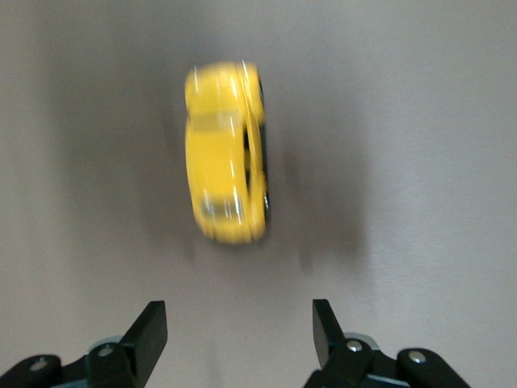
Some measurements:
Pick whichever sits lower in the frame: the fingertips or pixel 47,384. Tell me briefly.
In the frame, pixel 47,384 appears lower than the fingertips.

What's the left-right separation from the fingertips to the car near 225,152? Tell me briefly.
Close to 7 mm to the left.

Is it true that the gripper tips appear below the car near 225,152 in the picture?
Yes.

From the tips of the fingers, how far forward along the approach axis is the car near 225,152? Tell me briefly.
Something like 11 mm.

